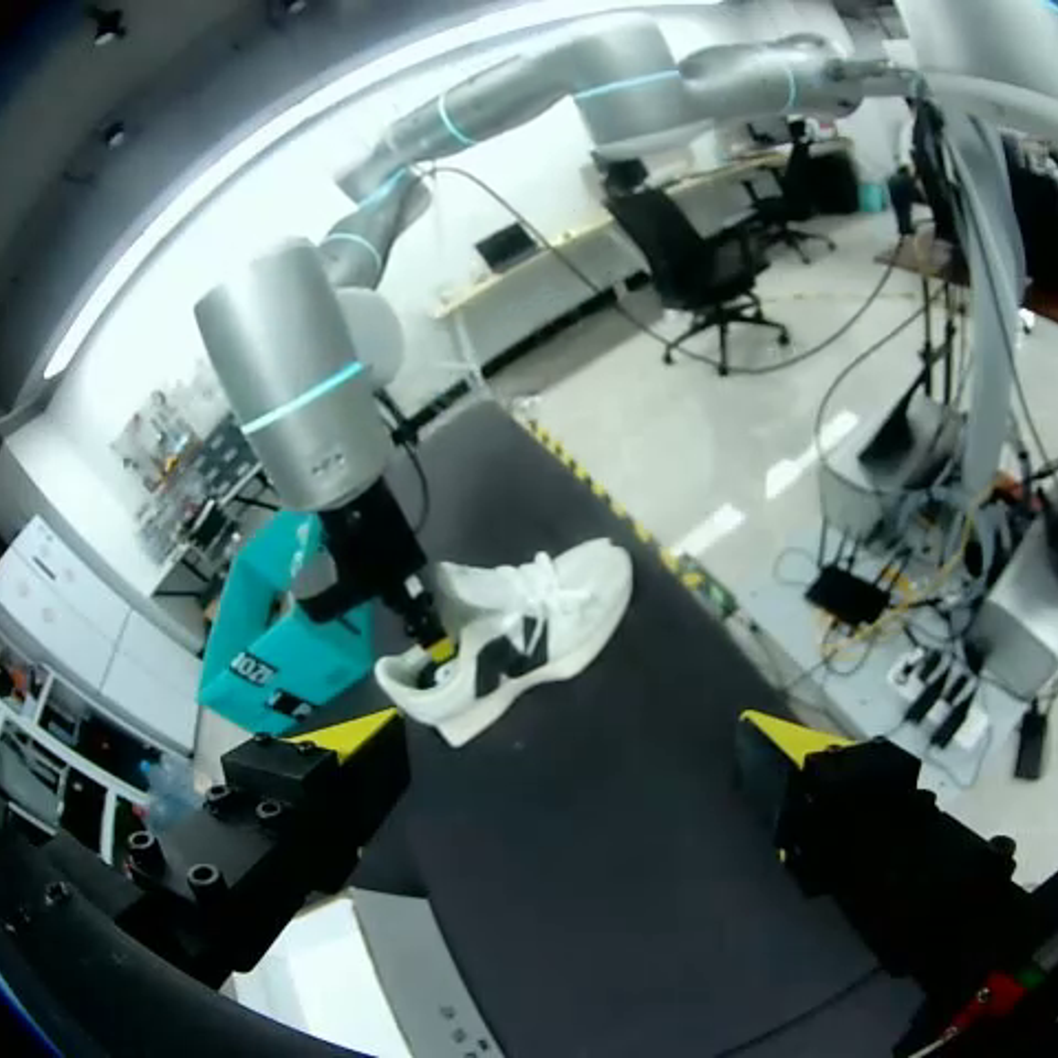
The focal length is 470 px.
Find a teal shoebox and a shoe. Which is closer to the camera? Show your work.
Teal shoebox: pixel (272, 666), depth ≈ 54.3 cm
Shoe: pixel (541, 618), depth ≈ 44.6 cm
Comparison: 44.6 < 54.3
Closer to the camera: shoe
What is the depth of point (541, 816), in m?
0.381
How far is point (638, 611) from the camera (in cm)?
48.8
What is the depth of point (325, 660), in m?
0.574
